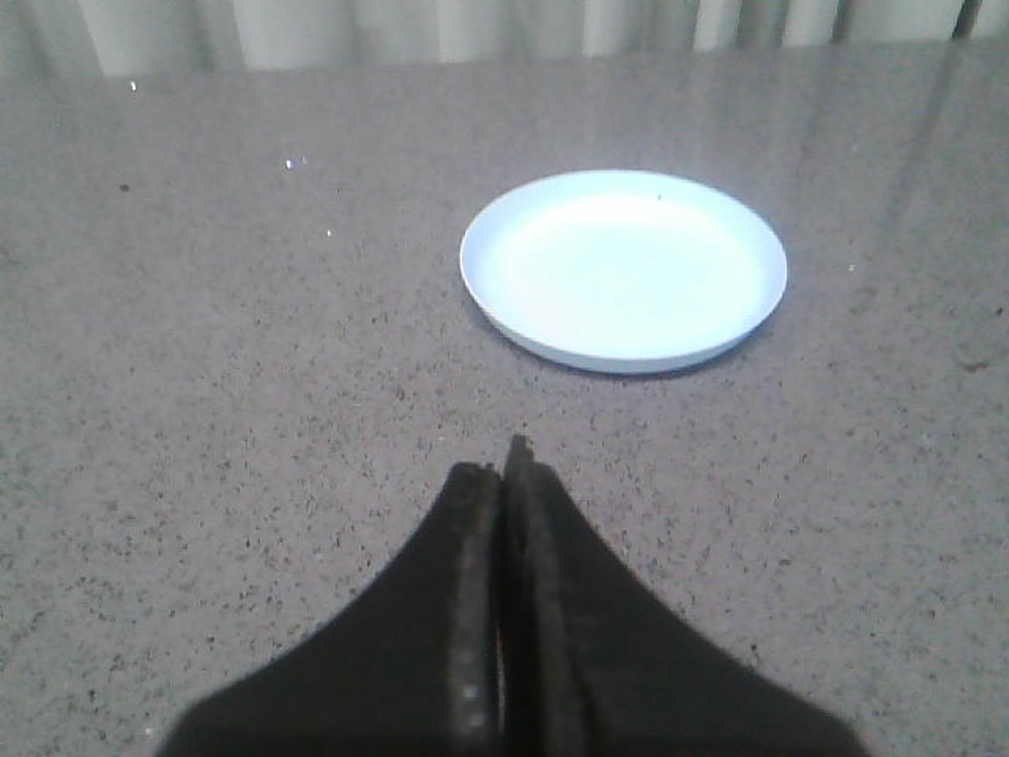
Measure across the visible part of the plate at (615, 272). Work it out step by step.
Physical size ≈ 17.9 cm
Edges: (462, 272), (785, 272)
Apparent size = 785 − 462 = 323 px
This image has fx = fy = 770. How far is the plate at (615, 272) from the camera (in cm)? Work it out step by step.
Distance = focal length × physical size / apparent size = 770 × 17.9 / 323 = 42.7 cm
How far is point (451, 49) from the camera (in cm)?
71.6
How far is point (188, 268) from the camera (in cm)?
48.0
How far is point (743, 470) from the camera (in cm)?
34.8
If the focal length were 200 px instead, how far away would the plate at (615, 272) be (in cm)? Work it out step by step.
Distance = focal length × physical size / apparent size = 200 × 17.9 / 323 = 11.1 cm
